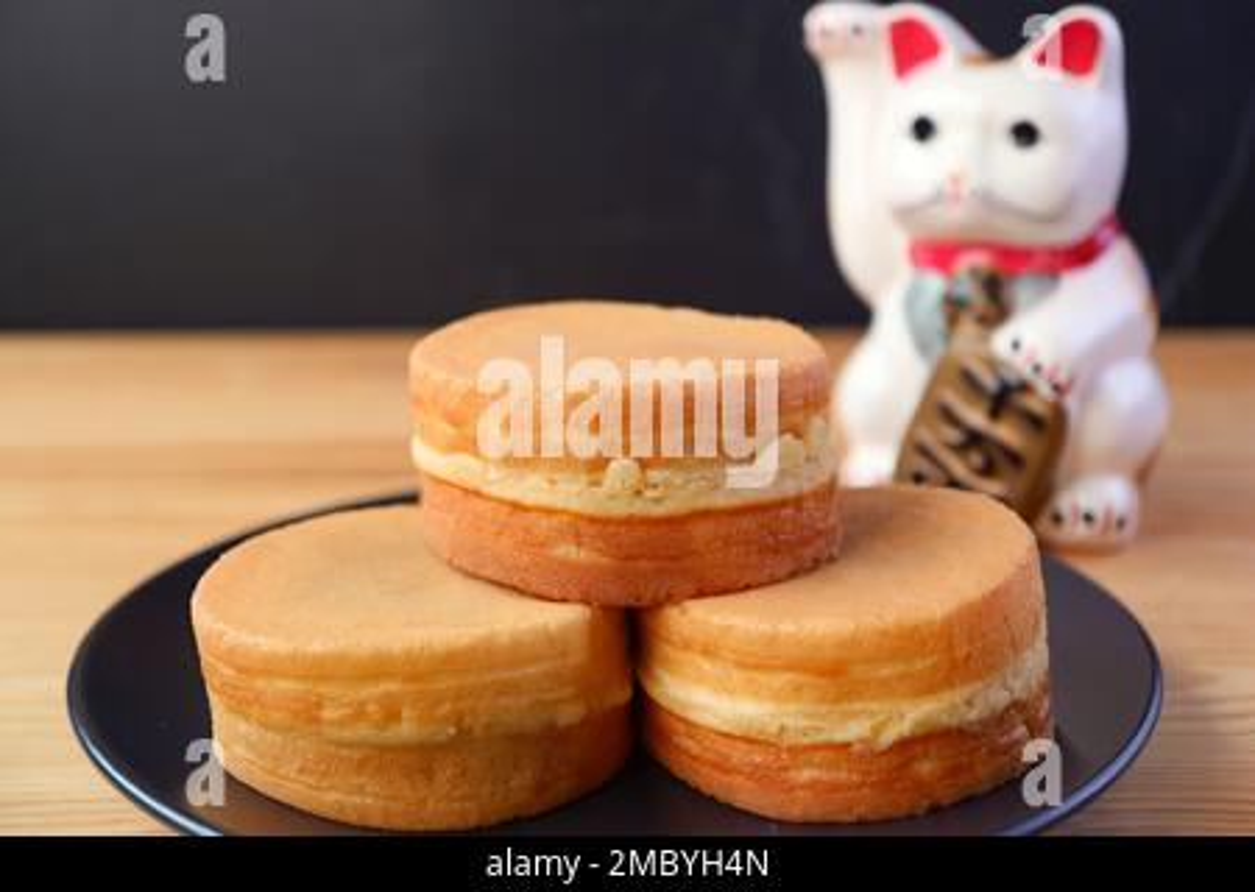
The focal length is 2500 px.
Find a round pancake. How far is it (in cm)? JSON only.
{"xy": [405, 681], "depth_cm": 42.3}
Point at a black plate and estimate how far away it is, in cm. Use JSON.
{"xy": [177, 712], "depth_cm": 46.4}
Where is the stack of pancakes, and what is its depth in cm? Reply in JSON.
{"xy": [595, 536], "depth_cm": 43.7}
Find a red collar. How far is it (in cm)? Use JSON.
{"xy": [1016, 255], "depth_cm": 56.6}
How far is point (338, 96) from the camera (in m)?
0.735
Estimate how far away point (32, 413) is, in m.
0.693
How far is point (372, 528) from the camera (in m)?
0.480
